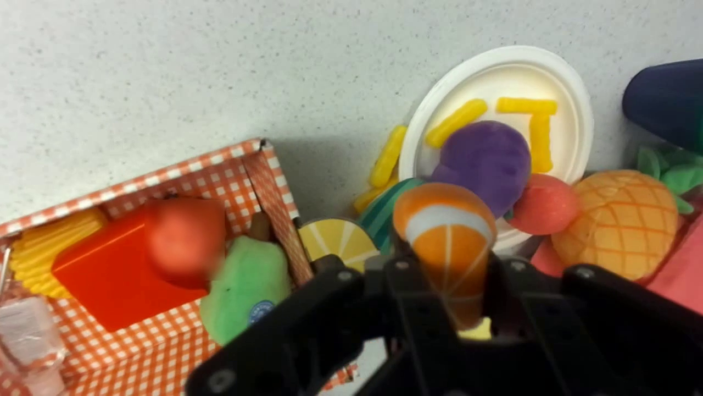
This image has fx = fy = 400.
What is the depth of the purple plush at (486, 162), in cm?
29.3
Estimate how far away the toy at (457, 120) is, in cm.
31.5
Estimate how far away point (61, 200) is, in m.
0.282
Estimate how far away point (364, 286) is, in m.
0.124
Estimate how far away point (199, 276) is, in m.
0.282
